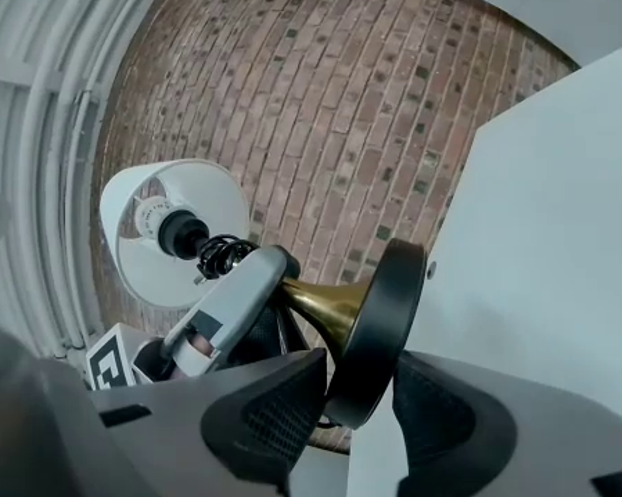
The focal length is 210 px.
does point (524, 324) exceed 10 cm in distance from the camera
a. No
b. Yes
b
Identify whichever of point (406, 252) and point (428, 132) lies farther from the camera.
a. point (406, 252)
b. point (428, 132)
b
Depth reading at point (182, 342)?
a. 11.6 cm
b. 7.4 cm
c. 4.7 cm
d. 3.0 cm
a
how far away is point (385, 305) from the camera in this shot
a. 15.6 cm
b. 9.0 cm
b
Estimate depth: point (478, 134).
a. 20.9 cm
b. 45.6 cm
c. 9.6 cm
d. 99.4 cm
b
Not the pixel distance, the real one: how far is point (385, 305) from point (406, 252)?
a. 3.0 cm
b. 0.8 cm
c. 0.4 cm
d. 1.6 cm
a
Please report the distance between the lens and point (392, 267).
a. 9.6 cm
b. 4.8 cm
a
